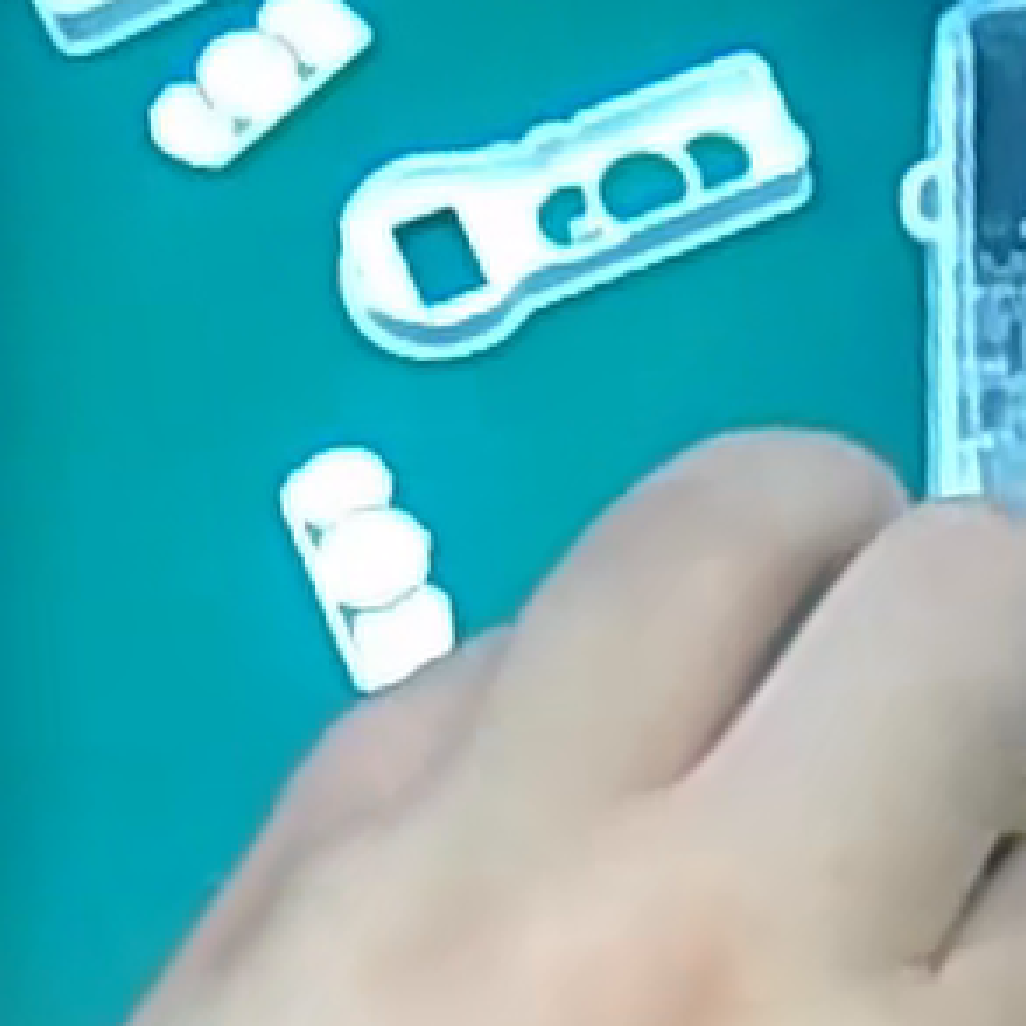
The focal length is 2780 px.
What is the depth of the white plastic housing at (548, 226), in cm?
33.0
